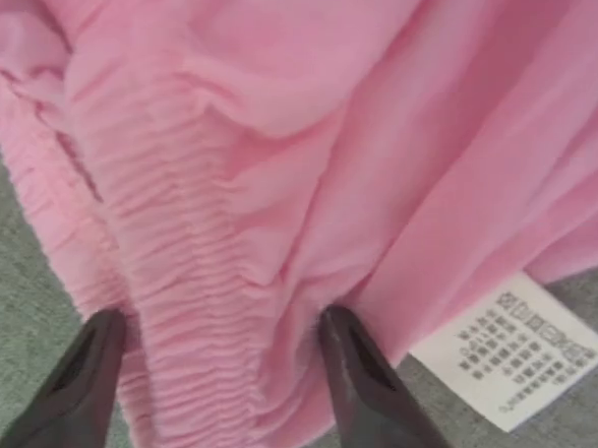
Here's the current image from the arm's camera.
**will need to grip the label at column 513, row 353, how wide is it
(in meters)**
0.03

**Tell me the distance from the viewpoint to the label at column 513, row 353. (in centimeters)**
11

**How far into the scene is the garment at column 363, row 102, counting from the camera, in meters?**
0.09

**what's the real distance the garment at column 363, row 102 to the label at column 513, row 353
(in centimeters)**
6

